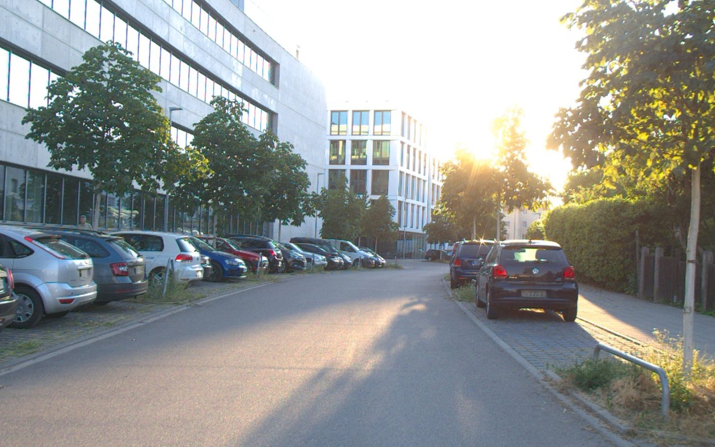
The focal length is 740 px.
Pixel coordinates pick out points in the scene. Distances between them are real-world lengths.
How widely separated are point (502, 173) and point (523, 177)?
52 centimetres

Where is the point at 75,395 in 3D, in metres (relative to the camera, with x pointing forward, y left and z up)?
(6.72, 2.59, -1.50)

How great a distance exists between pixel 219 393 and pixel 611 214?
16541mm

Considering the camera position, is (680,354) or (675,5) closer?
(675,5)

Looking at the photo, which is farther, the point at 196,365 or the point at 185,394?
the point at 196,365

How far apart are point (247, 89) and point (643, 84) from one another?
42676mm

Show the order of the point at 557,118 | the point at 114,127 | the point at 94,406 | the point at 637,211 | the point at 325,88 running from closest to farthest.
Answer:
the point at 94,406, the point at 557,118, the point at 114,127, the point at 637,211, the point at 325,88

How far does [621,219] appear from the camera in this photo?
824 inches

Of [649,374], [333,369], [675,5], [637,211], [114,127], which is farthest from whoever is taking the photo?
[637,211]

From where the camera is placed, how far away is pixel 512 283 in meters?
13.9

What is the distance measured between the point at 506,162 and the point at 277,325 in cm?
851

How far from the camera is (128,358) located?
29.2 feet

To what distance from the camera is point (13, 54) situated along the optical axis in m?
23.2

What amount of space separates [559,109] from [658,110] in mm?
1194

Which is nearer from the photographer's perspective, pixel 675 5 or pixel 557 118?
pixel 675 5

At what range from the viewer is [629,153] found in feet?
24.5

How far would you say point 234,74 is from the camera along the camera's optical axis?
45.1 m

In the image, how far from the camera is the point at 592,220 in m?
22.7

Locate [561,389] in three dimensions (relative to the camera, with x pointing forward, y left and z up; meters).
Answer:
(7.53, -2.06, -1.59)

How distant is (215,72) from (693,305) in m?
37.6

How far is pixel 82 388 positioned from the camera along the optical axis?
7.13m

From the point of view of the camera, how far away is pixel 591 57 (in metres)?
7.75

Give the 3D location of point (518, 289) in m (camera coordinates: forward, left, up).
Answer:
(13.68, -2.95, -1.15)
